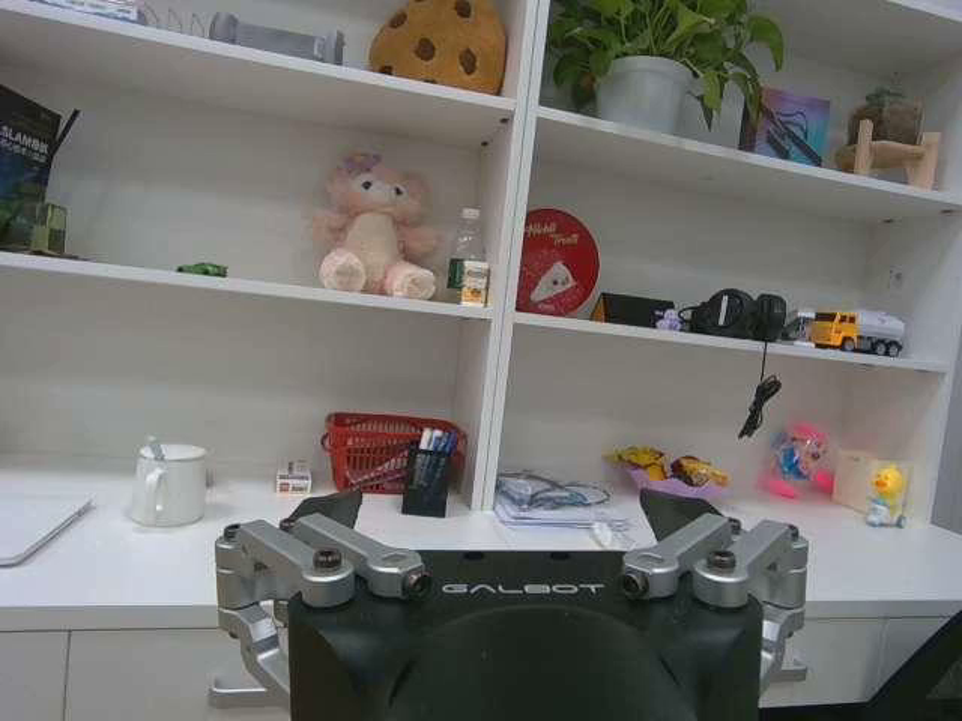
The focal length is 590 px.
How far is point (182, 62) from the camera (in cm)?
89.8
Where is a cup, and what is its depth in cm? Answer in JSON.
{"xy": [172, 484], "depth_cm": 78.2}
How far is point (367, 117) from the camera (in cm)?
106.3
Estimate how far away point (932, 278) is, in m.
1.275
